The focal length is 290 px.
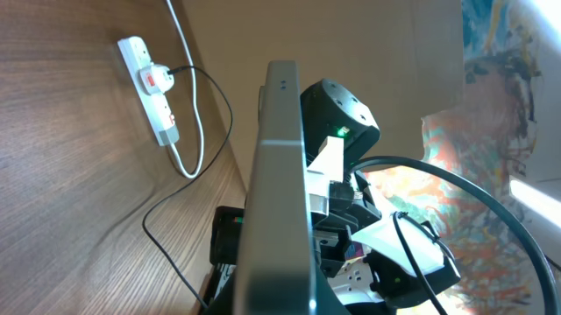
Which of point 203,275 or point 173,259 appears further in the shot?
point 203,275

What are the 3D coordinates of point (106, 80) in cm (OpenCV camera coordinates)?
(-27.4, -12.2, 44.2)

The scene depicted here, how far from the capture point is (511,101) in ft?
6.975

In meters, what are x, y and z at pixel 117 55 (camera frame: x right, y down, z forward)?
(-0.279, -0.175, 0.479)

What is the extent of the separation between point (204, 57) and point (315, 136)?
76.0 centimetres

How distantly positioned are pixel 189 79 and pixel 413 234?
25.66 inches

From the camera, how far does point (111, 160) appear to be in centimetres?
41.7

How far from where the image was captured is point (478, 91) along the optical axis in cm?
212.5

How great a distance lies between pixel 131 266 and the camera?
0.410 metres

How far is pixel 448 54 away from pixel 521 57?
1.734 meters

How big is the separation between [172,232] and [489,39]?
2439mm

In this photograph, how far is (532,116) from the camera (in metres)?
2.150

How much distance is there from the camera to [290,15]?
82.2cm

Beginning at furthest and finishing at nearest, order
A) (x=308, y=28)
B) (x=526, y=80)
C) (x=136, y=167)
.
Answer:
1. (x=526, y=80)
2. (x=308, y=28)
3. (x=136, y=167)

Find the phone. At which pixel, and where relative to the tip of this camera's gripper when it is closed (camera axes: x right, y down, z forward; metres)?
(280,192), offset (0.001, -0.025, -0.022)

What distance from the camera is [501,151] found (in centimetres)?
226.8

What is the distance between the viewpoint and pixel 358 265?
0.481 m

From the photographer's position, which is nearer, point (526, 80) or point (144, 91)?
point (144, 91)
